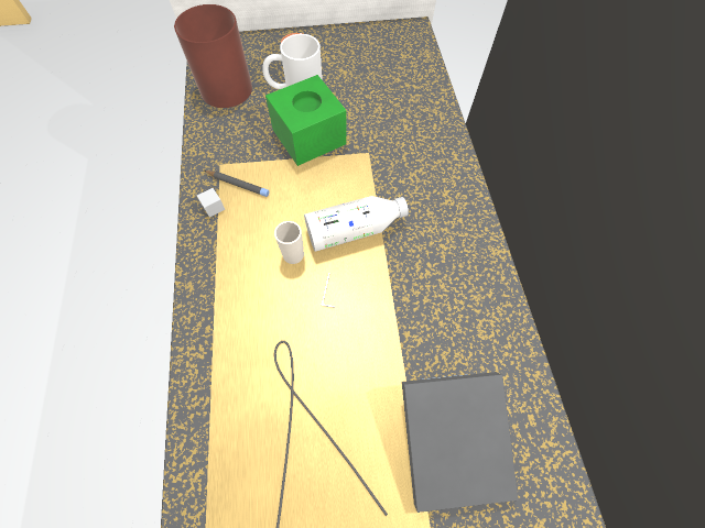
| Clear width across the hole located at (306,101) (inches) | 1.9 |
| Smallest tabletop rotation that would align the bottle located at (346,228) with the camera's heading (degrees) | 70 |
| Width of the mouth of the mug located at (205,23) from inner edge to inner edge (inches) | 3.7 |
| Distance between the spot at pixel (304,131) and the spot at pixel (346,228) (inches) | 7.0 |
